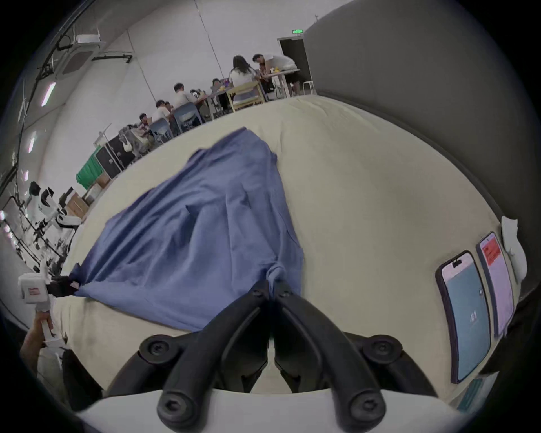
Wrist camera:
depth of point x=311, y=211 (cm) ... 22
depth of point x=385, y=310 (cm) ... 12
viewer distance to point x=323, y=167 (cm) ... 29
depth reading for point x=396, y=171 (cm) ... 23
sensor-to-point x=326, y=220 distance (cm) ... 21
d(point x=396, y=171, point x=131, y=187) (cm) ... 99
